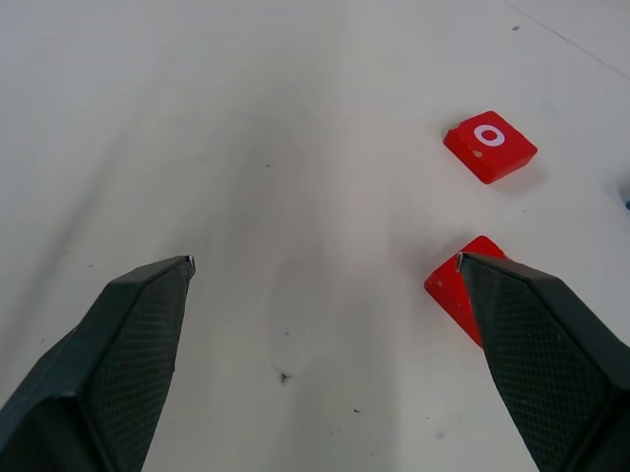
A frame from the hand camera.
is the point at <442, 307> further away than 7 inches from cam No.
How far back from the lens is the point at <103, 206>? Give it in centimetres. 15.8
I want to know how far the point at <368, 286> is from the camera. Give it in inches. 5.7
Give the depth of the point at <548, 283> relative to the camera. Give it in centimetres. 7.4
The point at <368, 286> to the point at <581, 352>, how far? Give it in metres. 0.087
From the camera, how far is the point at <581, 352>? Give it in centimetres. 6.1
